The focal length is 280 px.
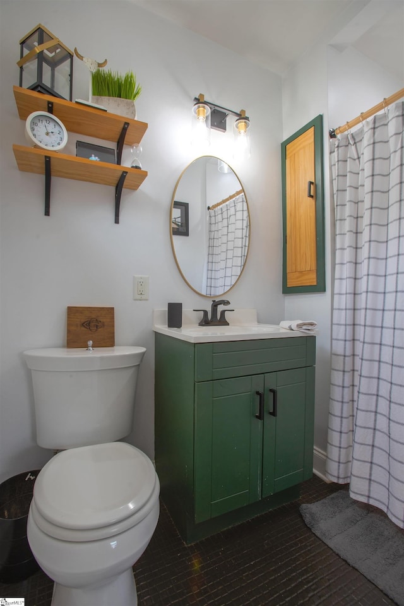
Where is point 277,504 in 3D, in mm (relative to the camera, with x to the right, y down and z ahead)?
(374, 998, 1368)

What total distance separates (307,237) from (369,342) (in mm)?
738

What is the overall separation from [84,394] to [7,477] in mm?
555

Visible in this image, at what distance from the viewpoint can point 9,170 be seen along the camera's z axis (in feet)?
4.05

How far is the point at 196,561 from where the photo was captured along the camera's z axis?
1081 millimetres

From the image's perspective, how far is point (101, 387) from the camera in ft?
3.83

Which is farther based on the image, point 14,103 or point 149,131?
point 149,131

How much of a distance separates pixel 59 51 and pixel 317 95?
1423 mm

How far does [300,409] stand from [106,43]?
6.91 ft

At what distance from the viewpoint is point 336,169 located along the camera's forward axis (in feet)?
5.06

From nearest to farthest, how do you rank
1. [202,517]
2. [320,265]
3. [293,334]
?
[202,517] → [293,334] → [320,265]

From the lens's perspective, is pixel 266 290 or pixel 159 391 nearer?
pixel 159 391

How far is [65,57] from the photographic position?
1.21 metres

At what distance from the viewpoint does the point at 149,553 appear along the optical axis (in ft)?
3.65

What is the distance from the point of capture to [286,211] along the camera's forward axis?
1924 mm

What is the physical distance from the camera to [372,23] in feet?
4.93

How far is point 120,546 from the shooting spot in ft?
2.33

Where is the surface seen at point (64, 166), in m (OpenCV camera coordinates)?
(-0.61, -0.61, 1.23)

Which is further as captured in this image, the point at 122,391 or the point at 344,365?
the point at 344,365

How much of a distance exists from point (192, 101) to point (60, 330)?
1.52 m

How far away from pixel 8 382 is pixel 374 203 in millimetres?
1899

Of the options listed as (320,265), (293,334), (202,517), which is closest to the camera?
(202,517)

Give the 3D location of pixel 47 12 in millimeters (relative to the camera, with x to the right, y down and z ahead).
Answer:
(-727, -1370, 1299)
